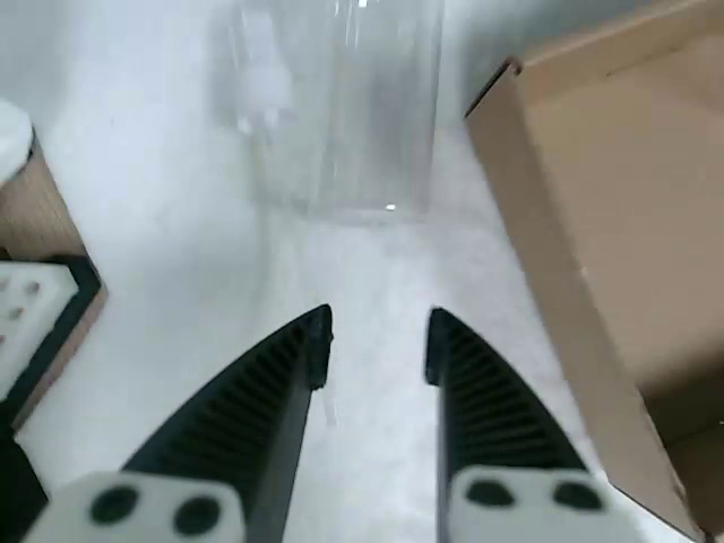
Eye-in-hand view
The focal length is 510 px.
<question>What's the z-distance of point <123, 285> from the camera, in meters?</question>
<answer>0.193 meters</answer>
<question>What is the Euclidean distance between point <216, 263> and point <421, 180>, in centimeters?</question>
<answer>8.7 centimeters</answer>
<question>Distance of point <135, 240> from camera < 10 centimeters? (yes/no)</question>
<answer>no</answer>
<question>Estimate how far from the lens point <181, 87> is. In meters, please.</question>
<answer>0.198 meters</answer>
